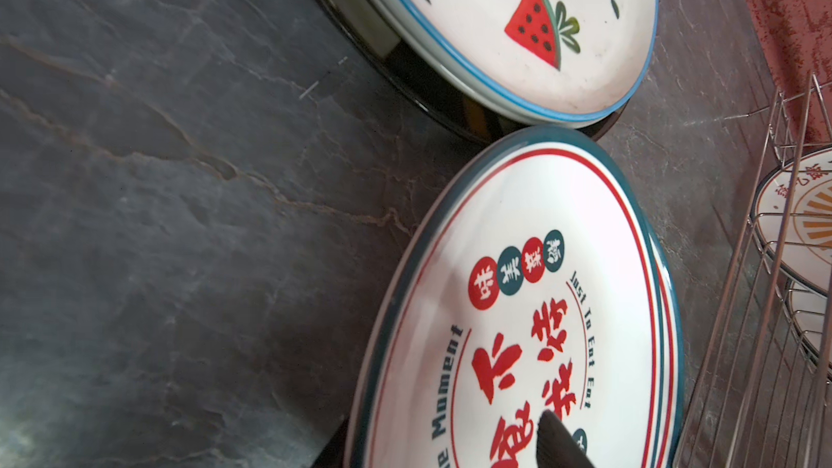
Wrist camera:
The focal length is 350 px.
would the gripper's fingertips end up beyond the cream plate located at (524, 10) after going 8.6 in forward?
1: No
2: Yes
2
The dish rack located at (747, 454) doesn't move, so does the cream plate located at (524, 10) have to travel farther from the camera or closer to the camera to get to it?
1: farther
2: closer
1
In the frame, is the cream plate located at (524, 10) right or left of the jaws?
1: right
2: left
1
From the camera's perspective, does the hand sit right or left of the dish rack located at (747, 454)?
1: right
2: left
2
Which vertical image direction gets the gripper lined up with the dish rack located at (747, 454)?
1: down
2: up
1
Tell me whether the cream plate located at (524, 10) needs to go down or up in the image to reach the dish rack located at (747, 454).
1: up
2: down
2
